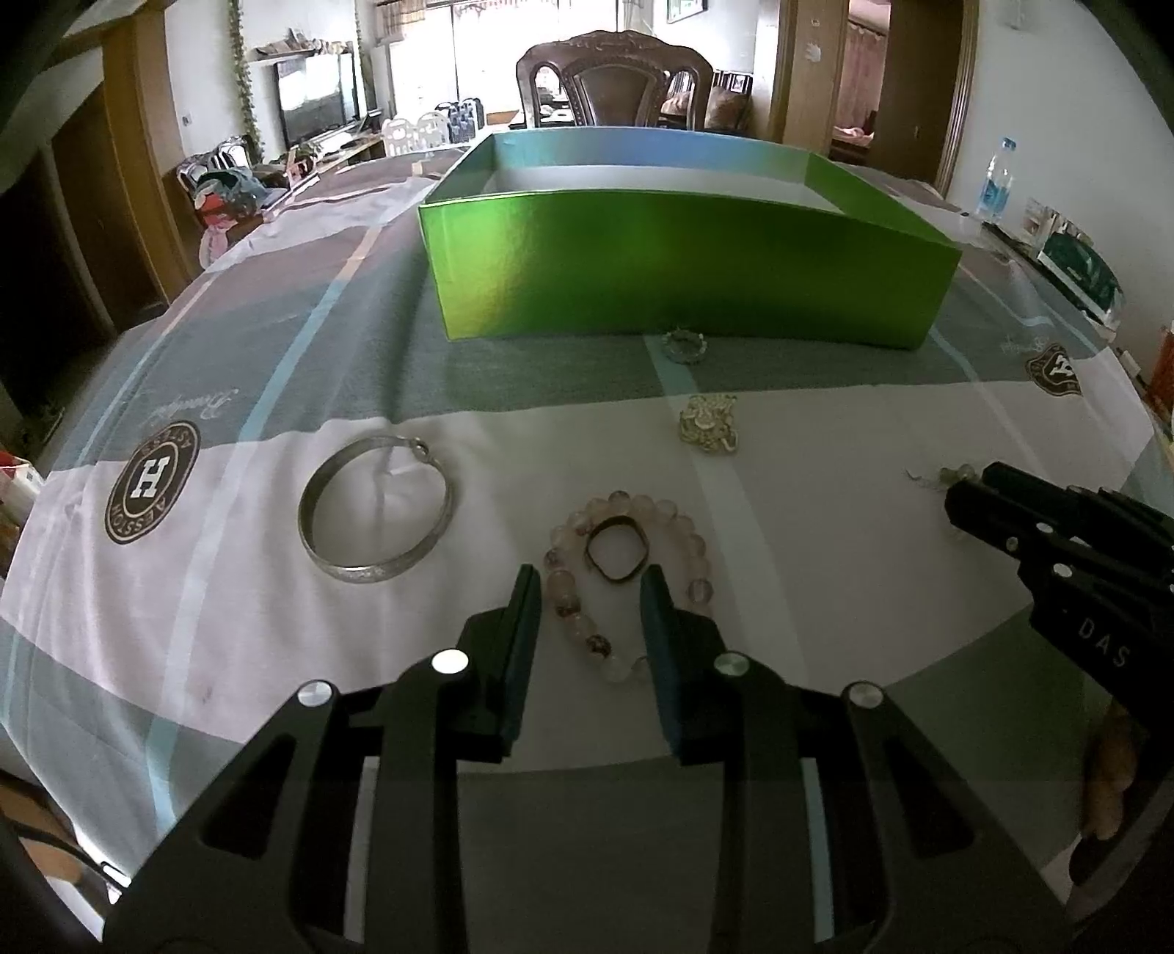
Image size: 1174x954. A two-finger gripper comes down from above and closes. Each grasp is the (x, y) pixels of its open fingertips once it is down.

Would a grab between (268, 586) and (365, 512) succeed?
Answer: Yes

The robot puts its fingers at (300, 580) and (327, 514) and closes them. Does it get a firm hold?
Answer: No

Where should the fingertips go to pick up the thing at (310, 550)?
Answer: [[285, 567], [343, 524]]

